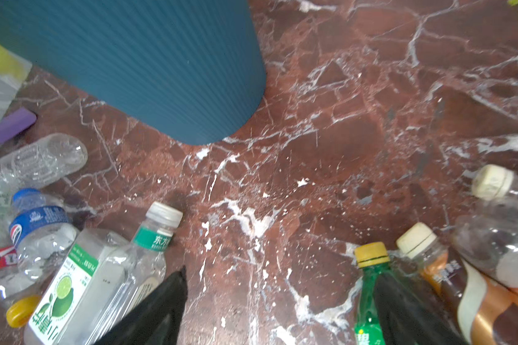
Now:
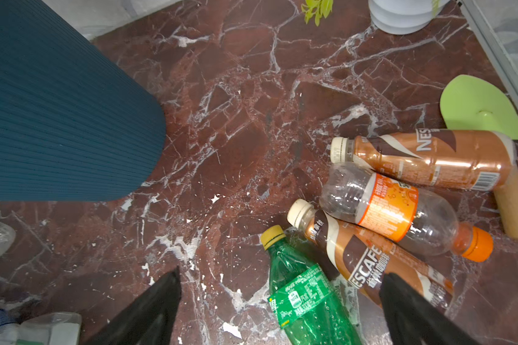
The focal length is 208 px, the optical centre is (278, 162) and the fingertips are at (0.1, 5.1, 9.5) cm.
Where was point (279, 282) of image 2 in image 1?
[374, 314]
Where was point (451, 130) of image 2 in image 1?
out of view
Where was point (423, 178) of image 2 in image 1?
out of view
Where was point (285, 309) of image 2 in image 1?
out of view
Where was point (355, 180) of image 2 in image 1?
out of view
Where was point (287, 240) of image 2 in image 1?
[390, 267]
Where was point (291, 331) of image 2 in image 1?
out of view
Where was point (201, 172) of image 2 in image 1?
[293, 148]
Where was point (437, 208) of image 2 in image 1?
out of view
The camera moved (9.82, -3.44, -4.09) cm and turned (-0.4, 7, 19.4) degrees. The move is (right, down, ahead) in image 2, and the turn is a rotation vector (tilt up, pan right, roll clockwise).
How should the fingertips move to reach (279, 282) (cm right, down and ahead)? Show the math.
In image 1: (374, 314)
Lens distortion: small
Without the rotation = (374, 314) rotated by (0.4, -7, -19.4) degrees = (386, 269)
Shift in x = 386 − 279 = 107 px
Pixels from centre = 386 − 278 = 108 px
Depth = (focal length × move right − pixels from centre × move ahead) ÷ shift = (208 × 9.82 − 108 × (-4.09)) ÷ 107 = (2042.56 − (-441.72)) ÷ 107 = 2484.28 ÷ 107 = 23.2 cm
Right of the camera ≈ 0.1 cm
Down from the camera ≈ 12.5 cm
From the fingertips = (right, down, depth) − fingertips = (0.1, 12.5, 23.2) − (0.1, 5.1, 9.5) = (0.0, 7.4, 13.7) cm
Between the fingers? no
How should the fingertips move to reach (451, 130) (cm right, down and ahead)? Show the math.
In image 1: out of view, so can't triangulate
Depth by eye ≈ 21.3 cm
Right of the camera ≈ 17.8 cm
Down from the camera ≈ -3.0 cm
From the fingertips = (right, down, depth) − fingertips = (17.8, -3.0, 21.3) − (0.1, 5.1, 9.5) = (17.7, -8.1, 11.8) cm
Between the fingers? no
